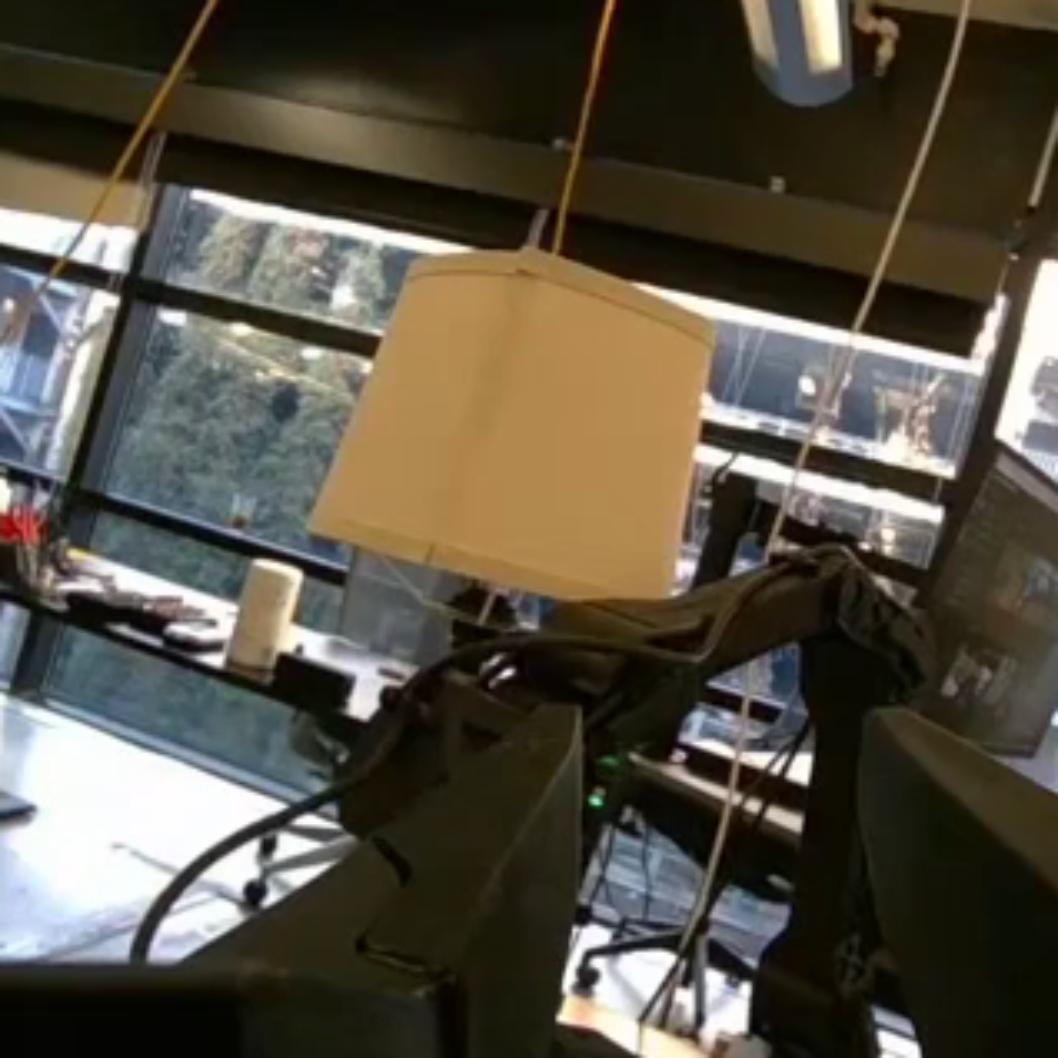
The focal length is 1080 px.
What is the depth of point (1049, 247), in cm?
335.8
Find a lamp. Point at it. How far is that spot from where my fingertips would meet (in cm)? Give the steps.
Where the fingertips would meet: at (719, 755), depth: about 11.0 cm
Lamp: at (510, 474), depth: about 65.0 cm
Ahead = object depth - fingertip depth = 65.0 - 11.0 = 54.0 cm
Right of the fingertips: about -7.5 cm
Down from the fingertips: about -7.5 cm
Total distance = sqrt(ahead^2 + right^2 + down^2) = sqrt(54.0^2 + (-7.5)^2 + (-7.5)^2) = 55.0 cm
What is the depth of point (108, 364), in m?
4.242
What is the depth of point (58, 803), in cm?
332.3
